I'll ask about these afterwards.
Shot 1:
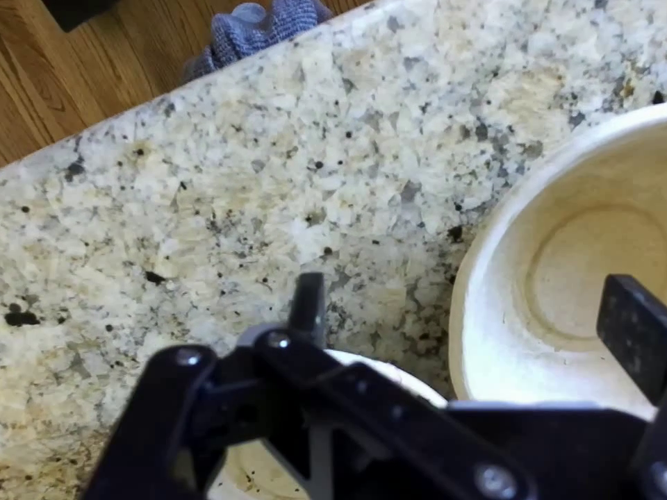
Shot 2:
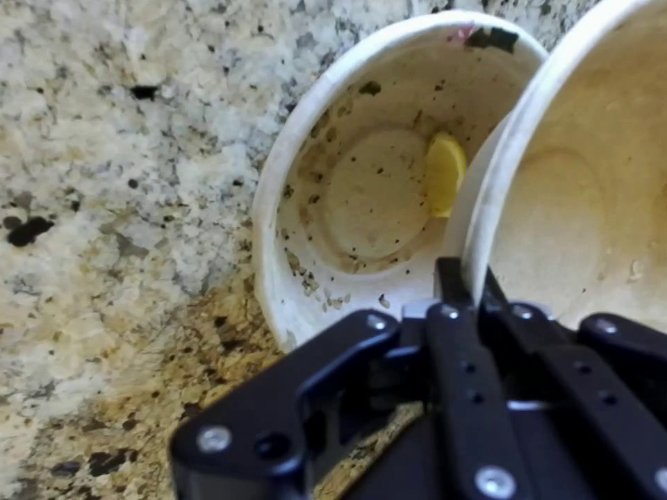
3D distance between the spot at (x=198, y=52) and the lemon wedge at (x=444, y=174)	15.3 cm
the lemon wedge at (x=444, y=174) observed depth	30.6 cm
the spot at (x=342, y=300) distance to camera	31.3 cm
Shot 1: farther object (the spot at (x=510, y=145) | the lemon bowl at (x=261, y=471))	the lemon bowl at (x=261, y=471)
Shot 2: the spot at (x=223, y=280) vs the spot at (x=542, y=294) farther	the spot at (x=223, y=280)
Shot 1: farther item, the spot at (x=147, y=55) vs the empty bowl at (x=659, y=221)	the spot at (x=147, y=55)
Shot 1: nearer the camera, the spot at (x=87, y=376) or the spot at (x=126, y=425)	the spot at (x=126, y=425)
